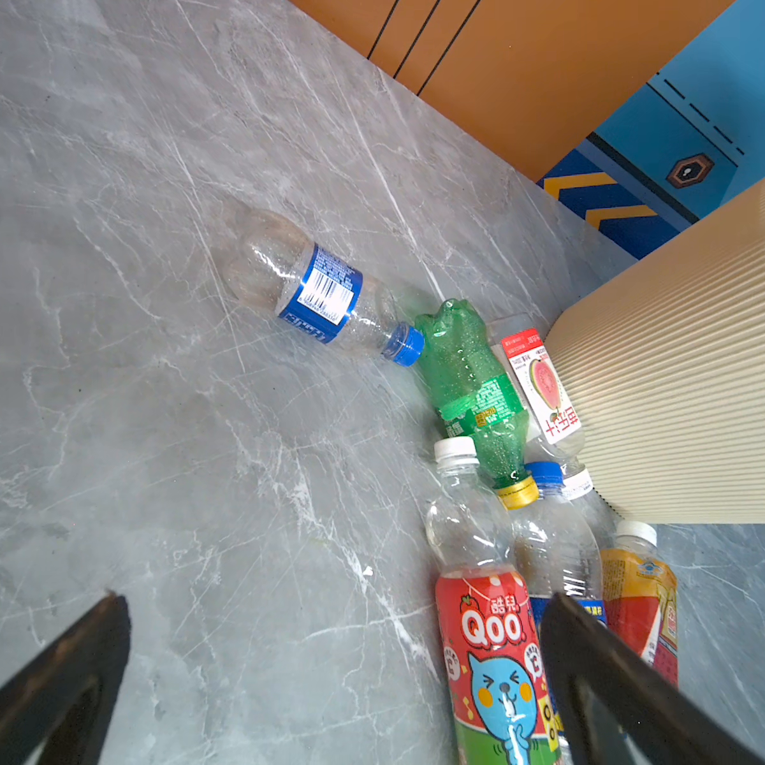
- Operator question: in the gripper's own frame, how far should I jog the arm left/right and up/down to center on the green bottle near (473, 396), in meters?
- right 0.107 meters; down 0.073 meters
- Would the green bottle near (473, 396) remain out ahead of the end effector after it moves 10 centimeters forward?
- yep
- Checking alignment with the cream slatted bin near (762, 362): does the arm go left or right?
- right
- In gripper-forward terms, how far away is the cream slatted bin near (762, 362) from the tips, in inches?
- 7.4 inches
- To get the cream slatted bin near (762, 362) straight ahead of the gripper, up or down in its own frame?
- down
